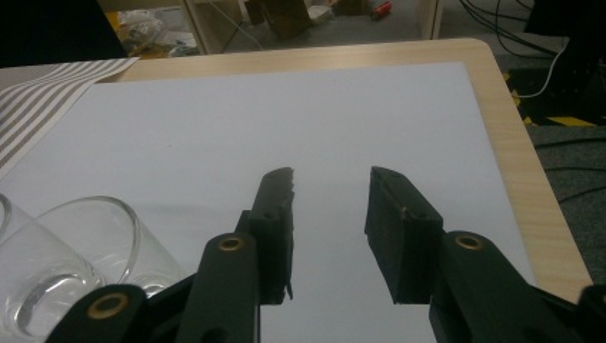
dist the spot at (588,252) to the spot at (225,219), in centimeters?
99.0

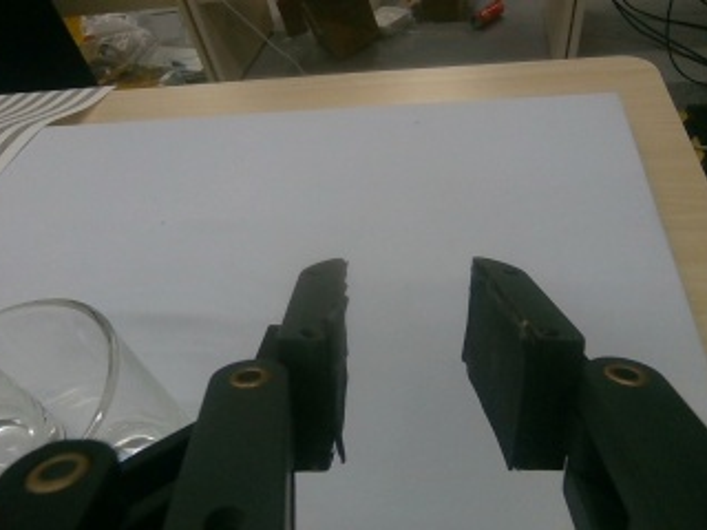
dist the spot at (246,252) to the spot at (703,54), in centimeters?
180.1

